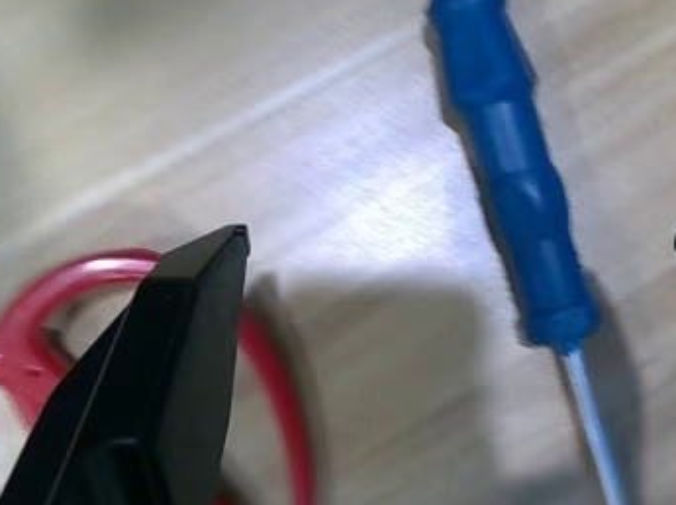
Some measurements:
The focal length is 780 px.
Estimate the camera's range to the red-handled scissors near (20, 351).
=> ~7.4 inches
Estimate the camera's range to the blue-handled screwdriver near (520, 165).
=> ~6.9 inches
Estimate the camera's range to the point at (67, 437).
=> ~3.2 inches
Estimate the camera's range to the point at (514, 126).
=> ~6.8 inches
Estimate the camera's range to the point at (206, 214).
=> ~7.7 inches
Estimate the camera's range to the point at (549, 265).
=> ~6.9 inches
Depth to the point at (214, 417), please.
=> ~4.1 inches
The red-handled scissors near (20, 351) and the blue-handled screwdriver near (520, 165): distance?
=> ~4.8 inches
